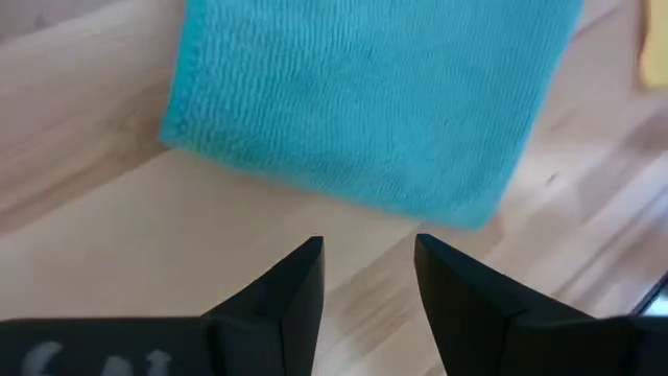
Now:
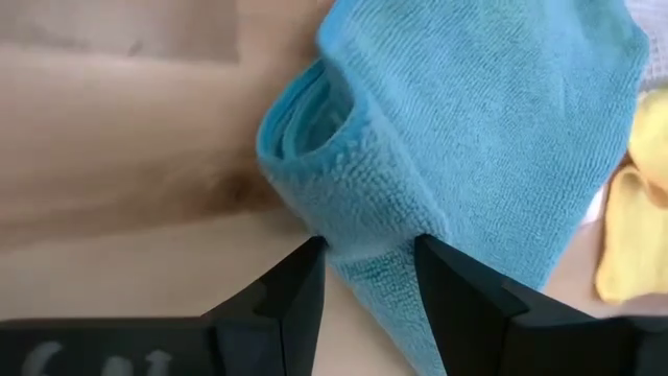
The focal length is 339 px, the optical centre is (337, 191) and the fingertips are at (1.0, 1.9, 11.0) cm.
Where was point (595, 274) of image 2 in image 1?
[639, 61]
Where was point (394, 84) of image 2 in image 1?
out of view
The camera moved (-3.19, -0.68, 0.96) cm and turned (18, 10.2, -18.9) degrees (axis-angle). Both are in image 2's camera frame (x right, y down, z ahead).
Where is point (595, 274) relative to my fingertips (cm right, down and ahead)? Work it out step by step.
Match in image 1: (639, 61)
Lens distortion: small
Without the rotation = (639, 61) rotated by (-18, -10.2, 18.9) degrees = (545, 259)
Parallax in x = 545 − 595 = -50 px
Pixels from centre = 545 − 337 = 208 px
Depth = (focal length × move right − pixels from centre × move ahead) / parallax = (339 × (-3.19) − 208 × 0.96) / (-50) = (-1081.41 − 199.68) / (-50) = -1281.09 / (-50) = 25.6 cm
Right of the camera ≈ 19.8 cm
Down from the camera ≈ 6.3 cm
From the fingertips = (right, down, depth) − fingertips = (19.8, 6.3, 25.6) − (1.0, 1.9, 11.0) = (18.8, 4.4, 14.6) cm
Between the fingers? no
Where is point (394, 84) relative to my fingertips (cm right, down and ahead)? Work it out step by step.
Match in image 1: out of view, so can't triangulate
Depth by eye ≈ 12.0 cm
Right of the camera = (x − centre x) × depth / focal length = (394 − 337) × 12.0 / 339 = 2.0 cm
Down from the camera = (y − centre y) × depth / focal length = (84 − 191) × 12.0 / 339 = -3.8 cm
From the fingertips = (right, down, depth) − fingertips = (2.0, -3.8, 12.0) − (1.0, 1.9, 11.0) = (1.0, -5.7, 1.0) cm
Between the fingers? no
